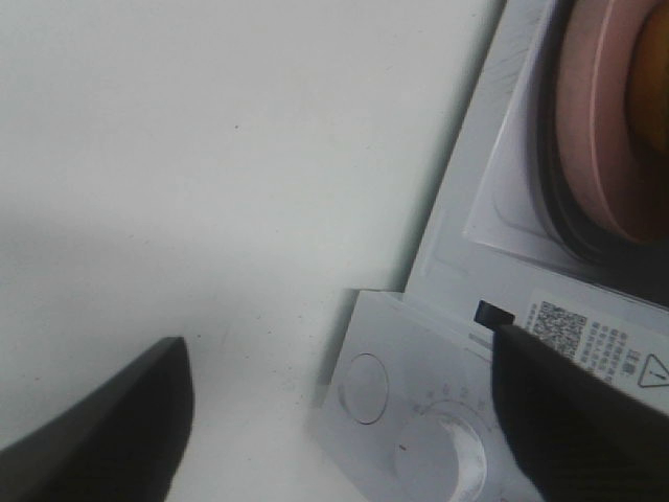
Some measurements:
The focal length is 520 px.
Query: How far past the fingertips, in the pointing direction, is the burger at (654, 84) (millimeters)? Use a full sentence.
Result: Projected onto the approach axis, the distance from the fingertips to the burger at (654, 84) comes to 208 mm.
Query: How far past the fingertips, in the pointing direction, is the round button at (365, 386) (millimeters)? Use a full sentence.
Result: Projected onto the approach axis, the distance from the fingertips to the round button at (365, 386) comes to 128 mm.
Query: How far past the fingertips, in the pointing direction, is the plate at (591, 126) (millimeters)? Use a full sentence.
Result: Projected onto the approach axis, the distance from the fingertips to the plate at (591, 126) comes to 154 mm.
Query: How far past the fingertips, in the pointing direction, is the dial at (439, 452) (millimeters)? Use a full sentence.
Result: Projected onto the approach axis, the distance from the fingertips to the dial at (439, 452) comes to 69 mm.
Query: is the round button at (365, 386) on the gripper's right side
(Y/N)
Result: Y
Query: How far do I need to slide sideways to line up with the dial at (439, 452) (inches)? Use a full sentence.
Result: In the left-right direction, the dial at (439, 452) is displaced from the claw by 1.8 in to the right.
